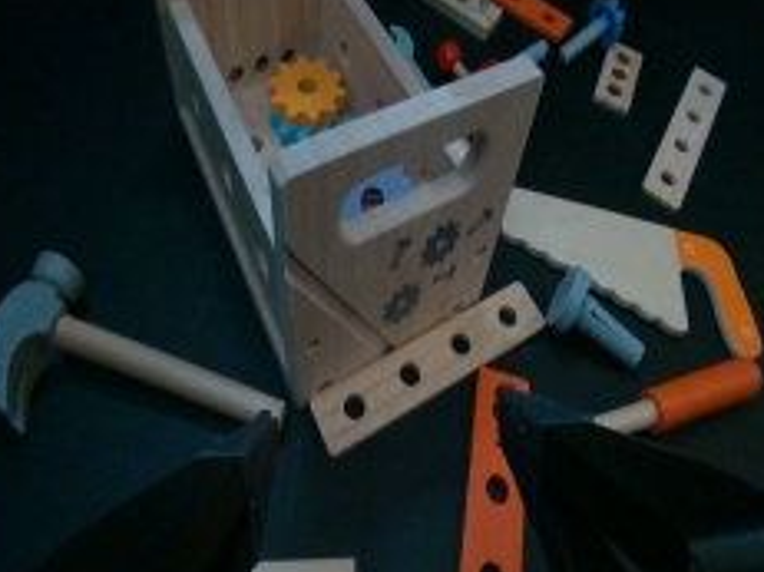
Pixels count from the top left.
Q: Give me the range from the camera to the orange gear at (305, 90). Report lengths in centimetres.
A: ~36 centimetres
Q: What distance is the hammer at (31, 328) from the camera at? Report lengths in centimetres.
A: ~26 centimetres
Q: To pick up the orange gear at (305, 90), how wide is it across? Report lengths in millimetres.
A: ~50 millimetres
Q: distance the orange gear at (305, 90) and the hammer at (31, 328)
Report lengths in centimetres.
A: ~21 centimetres
